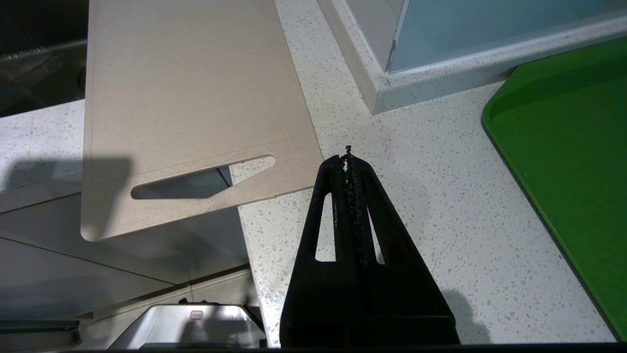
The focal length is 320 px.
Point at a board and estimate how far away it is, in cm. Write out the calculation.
Position in the image: (191, 88)
Opposite edges: (84, 120), (311, 120)
Span in pixels = 311 - 84 = 227 px
Real span ≈ 25.1 cm
Distance from the camera = focal length × real span / span in pixels = 320 × 25.1 / 227 = 35.4 cm
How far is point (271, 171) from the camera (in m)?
0.321
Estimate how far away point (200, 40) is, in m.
0.399
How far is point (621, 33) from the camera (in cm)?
36.7
